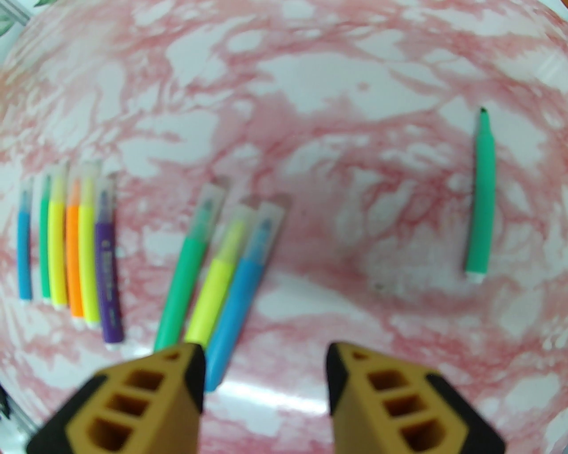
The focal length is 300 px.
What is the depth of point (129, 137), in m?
0.218
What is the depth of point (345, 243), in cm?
17.2
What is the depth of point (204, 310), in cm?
16.9
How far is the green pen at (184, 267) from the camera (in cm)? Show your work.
Actual size ≈ 1.5 cm
Endpoints: (176, 265), (199, 272)
Size in pixels = √((199 - 176)² + (272 - 265)²) = 24 px
Depth = focal length × actual size / size in pixels = 300 × 1.5 / 24 = 18.8 cm
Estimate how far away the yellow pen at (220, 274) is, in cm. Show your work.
Actual size ≈ 1.5 cm
Endpoints: (209, 270), (231, 279)
Size in pixels = √((231 - 209)² + (279 - 270)²) = 24 px
Depth = focal length × actual size / size in pixels = 300 × 1.5 / 24 = 18.8 cm
